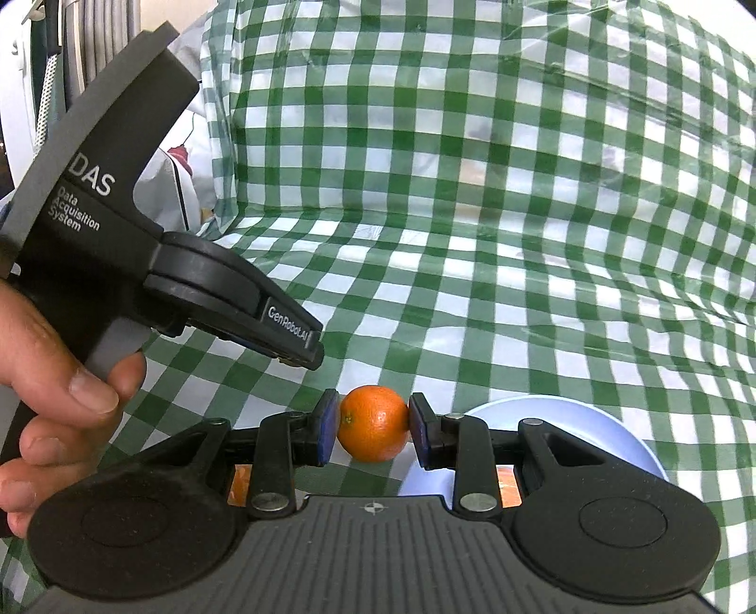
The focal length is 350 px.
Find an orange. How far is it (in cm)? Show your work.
Location: (373, 427)
Edge pixels: (373, 385), (373, 462)
Apparent span = 462 - 385 = 77 px
Actual span ≈ 3.1 cm
Depth = focal length × actual span / apparent span = 350 × 3.1 / 77 = 14.1 cm
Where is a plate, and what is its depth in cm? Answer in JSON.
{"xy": [579, 418], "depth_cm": 21.5}
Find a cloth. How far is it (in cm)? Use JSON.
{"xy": [502, 199], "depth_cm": 40.2}
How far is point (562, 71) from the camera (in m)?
0.30
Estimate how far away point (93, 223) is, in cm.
7.1
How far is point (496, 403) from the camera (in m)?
0.22
